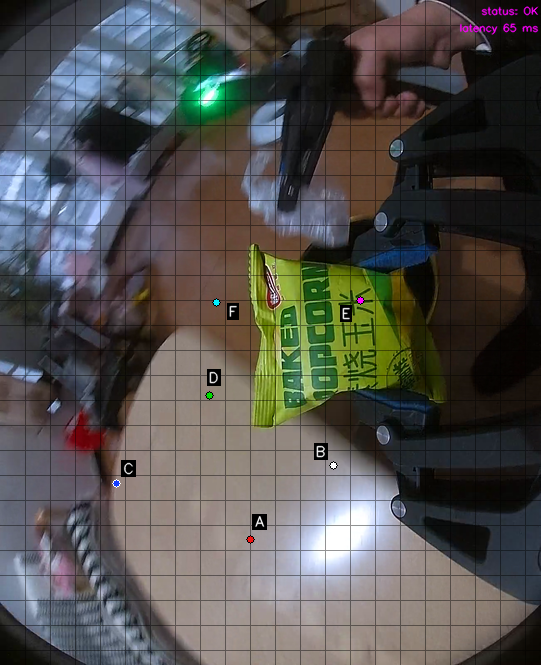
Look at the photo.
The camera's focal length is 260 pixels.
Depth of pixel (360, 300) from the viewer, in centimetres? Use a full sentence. The camera depth at pixel (360, 300) is 9.1 cm.
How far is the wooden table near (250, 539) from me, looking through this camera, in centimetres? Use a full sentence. The wooden table near (250, 539) sits 15.5 cm from the camera.
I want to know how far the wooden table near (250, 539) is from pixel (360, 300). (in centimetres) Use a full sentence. A string stretched from the wooden table near (250, 539) to pixel (360, 300) would measure 19.6 cm.
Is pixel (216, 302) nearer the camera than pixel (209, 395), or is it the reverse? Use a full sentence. In the depth comparison of pixel (216, 302) and pixel (209, 395), the closer one is pixel (209, 395).
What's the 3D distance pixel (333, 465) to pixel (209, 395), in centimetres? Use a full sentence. The segment joining pixel (333, 465) and pixel (209, 395) has a length of 12.7 cm.
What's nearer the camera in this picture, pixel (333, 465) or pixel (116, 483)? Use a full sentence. Of the two, pixel (333, 465) and pixel (116, 483), the one nearest the camera is pixel (333, 465).
